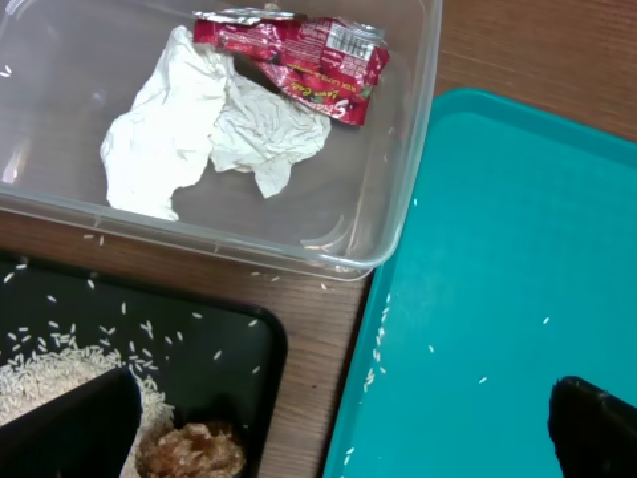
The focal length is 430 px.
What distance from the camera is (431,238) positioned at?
0.34m

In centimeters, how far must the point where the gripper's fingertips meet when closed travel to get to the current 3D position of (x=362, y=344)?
22.4

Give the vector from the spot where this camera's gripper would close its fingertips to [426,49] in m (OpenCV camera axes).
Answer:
(0.058, -0.145, 0.154)

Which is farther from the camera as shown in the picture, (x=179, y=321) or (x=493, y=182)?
(x=493, y=182)

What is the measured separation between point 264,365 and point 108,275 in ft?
0.42

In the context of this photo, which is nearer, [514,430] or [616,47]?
[514,430]

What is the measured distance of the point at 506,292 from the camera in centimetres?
33.4

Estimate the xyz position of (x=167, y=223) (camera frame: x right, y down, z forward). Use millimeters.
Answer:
(-95, -10, 280)

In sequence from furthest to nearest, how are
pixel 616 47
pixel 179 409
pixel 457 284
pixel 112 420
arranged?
1. pixel 616 47
2. pixel 457 284
3. pixel 179 409
4. pixel 112 420

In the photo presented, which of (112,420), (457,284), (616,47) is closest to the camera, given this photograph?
(112,420)

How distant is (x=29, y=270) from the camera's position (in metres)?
0.31

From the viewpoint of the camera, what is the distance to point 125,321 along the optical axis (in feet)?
1.01

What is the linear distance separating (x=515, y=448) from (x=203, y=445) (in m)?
0.23

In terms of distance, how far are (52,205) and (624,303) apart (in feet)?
1.46

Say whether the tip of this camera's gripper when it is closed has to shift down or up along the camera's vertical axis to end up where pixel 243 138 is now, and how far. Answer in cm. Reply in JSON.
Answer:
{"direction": "up", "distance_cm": 10.5}

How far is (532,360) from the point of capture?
12.93 inches

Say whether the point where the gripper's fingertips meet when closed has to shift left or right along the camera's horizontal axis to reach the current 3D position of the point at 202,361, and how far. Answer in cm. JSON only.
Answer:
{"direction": "left", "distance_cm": 8.7}

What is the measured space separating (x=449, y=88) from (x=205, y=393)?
306mm

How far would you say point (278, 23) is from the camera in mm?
296

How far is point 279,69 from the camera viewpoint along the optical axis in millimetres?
310

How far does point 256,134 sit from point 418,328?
0.19 meters

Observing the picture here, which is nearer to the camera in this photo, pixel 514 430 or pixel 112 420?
pixel 112 420

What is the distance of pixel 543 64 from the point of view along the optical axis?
370 mm

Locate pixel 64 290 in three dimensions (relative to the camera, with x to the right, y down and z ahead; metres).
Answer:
(-0.175, 0.035, 0.307)

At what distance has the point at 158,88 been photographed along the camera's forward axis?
0.30 m

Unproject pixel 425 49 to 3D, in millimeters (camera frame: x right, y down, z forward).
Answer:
(63, -112, 251)

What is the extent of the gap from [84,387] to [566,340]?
353 mm
